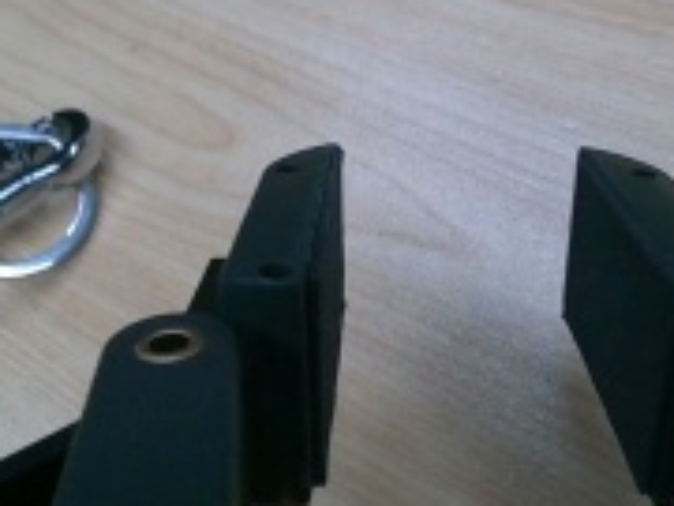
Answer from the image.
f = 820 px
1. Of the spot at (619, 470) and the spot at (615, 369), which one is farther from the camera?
spot at (619, 470)
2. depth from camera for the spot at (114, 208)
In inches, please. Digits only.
5.9
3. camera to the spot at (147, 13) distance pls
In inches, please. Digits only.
6.8
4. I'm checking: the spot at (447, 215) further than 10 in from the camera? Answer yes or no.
no
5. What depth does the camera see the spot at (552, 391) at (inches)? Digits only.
4.5
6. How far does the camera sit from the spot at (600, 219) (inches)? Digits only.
3.4
